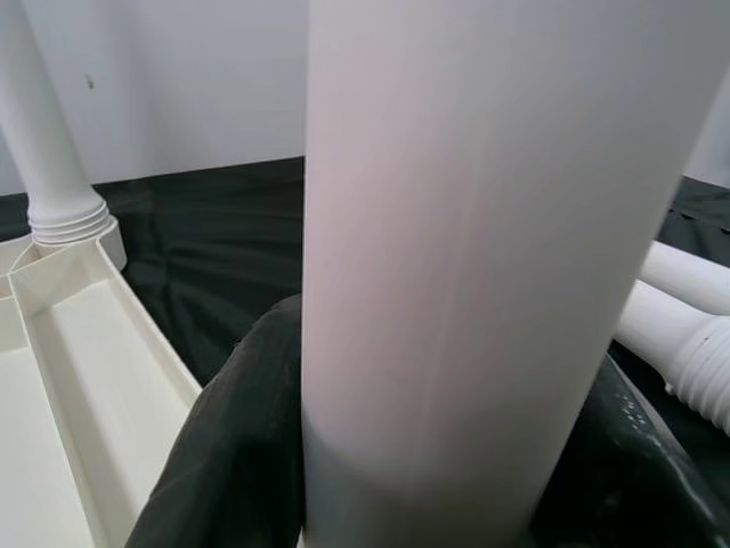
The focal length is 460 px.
Along the camera's viewing axis, the surface at (x=152, y=355) is 24.9 cm out.
Taking depth into account, the surface at (x=655, y=305) and the surface at (x=152, y=355) are 26.0 cm apart.
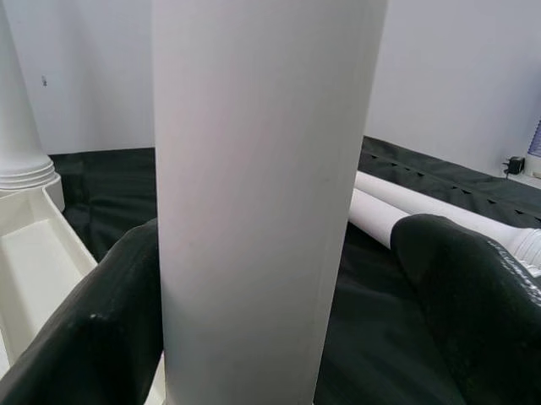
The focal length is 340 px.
Along the camera's viewing axis, the surface at (x=181, y=207) is 6.1 cm out.
Taking depth into account, the surface at (x=181, y=207) and the surface at (x=521, y=212) are 46.4 cm apart.
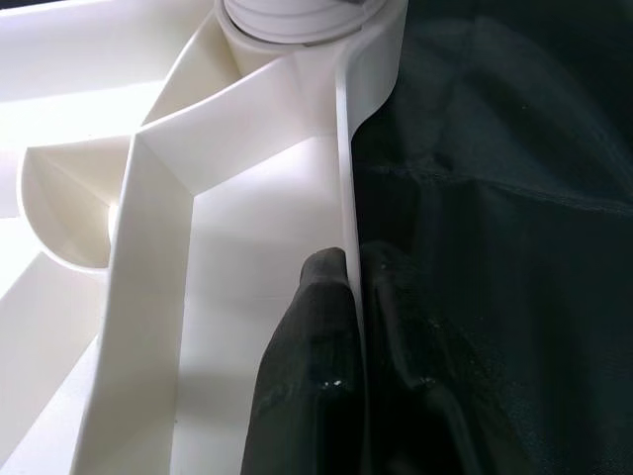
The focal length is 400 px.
Along the camera's viewing axis, the surface at (x=587, y=366) is 9.4 cm out.
Taking depth into account, the surface at (x=525, y=431) and the surface at (x=616, y=128) are 9.3 cm apart.
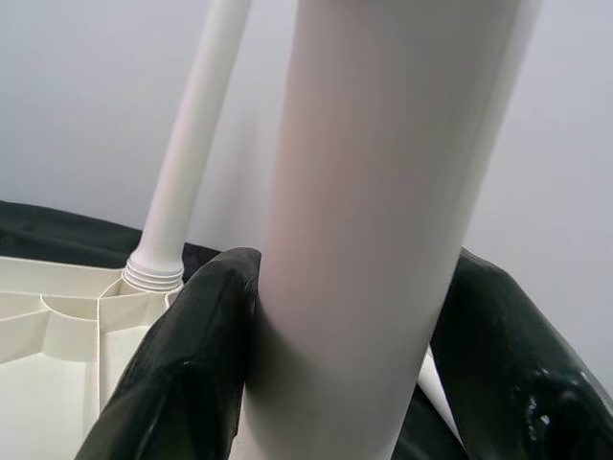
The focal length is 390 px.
Along the camera's viewing axis, the surface at (x=227, y=183) is 53.5 cm out.
Taking depth into account, the surface at (x=410, y=271) and the surface at (x=393, y=319) are 0.9 cm apart.
